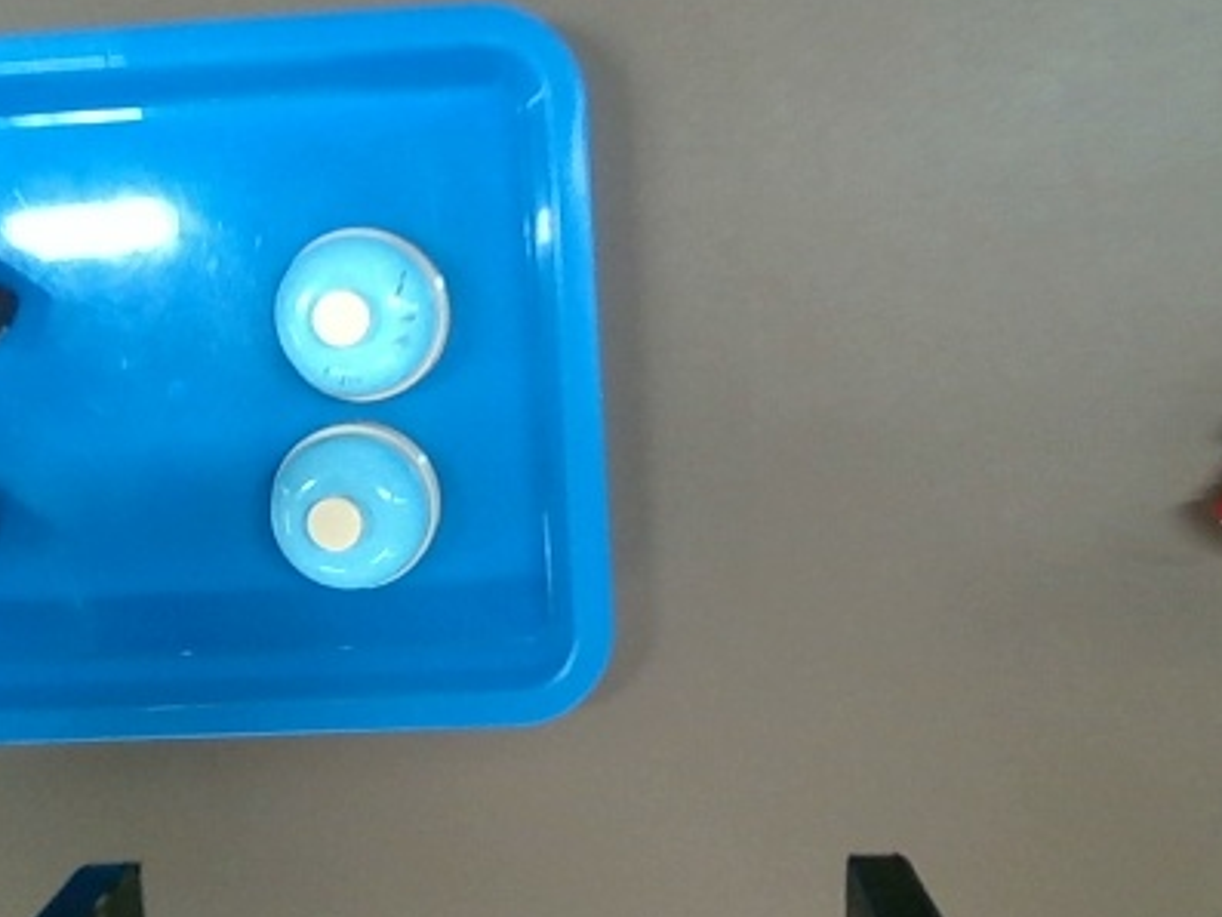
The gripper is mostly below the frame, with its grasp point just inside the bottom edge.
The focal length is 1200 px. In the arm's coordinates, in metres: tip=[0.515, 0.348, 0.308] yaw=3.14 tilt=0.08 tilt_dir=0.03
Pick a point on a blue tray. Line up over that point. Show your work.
Blue tray: at (140, 173)
Going straight down, the gripper lands at: (594, 521)
Gap right in the image ≈ -0.174 m
Gap up in the image ≈ 0.132 m
Image right, in the arm's axes = (cos(yaw), sin(yaw)) = (cos(3.14), sin(3.14)) = (-1.000, 0.002)
Image up, in the arm's axes = (-sin(yaw), cos(yaw)) = (-0.002, -1.000)
Move = gap right × image right + gap up × image up = -0.174 × (-1.000, 0.002) + 0.132 × (-0.002, -1.000) = (0.174, -0.132) m
New position = tip + move = (0.515, 0.348) + (0.174, -0.132) = (0.689, 0.216) m
Distance to move = √(0.174² + (-0.132)²) = 0.218 m
Already lined up (within 0.02 m)? 0.218 ≥ 0.02, so no
